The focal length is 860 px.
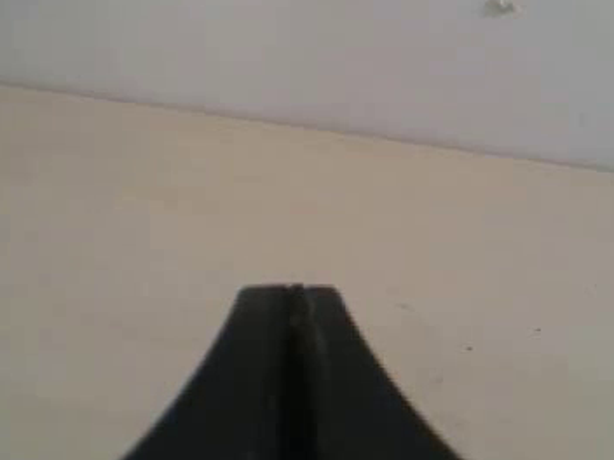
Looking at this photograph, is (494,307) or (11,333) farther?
(494,307)

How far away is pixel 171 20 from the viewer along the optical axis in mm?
663

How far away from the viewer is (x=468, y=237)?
0.594m

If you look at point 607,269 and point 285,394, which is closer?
point 285,394

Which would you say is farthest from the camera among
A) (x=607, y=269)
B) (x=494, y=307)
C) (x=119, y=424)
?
(x=607, y=269)

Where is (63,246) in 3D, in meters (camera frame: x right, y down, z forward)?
(-0.145, 0.010, 0.515)

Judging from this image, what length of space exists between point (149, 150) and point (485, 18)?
27.9cm

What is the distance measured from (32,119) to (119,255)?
19.4 centimetres

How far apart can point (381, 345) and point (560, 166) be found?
31.4 centimetres

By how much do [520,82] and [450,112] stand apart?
0.060 metres

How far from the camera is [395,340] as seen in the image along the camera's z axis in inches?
19.16

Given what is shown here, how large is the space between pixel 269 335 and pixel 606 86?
64.6cm

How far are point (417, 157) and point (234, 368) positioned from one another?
0.612 metres

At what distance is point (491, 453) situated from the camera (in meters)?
0.427

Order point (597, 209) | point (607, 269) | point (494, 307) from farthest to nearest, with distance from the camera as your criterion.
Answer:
point (597, 209) > point (607, 269) > point (494, 307)

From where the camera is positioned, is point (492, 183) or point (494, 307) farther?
point (492, 183)

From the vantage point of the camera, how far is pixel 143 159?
62.3 cm

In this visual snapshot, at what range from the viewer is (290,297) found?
0.114 meters

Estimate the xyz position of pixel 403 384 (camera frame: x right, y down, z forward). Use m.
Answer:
(0.050, 0.078, 0.459)

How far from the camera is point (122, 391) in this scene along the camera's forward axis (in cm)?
42.3

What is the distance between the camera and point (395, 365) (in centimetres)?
47.0

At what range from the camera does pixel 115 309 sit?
1.551 feet

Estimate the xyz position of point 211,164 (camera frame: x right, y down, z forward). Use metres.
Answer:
(-0.070, -0.048, 0.630)
